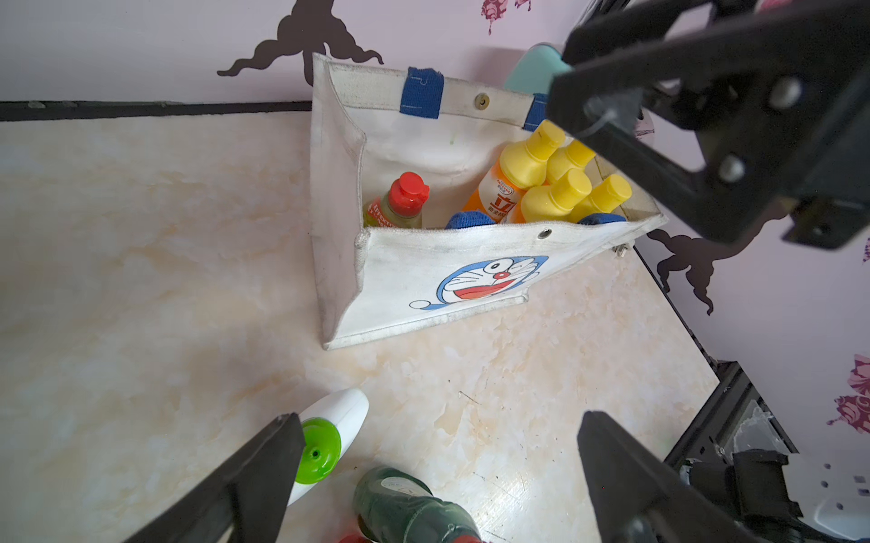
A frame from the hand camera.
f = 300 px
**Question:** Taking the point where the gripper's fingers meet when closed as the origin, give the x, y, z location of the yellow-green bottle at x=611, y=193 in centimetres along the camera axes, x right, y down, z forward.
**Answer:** (16.8, -11.1, 19.8)

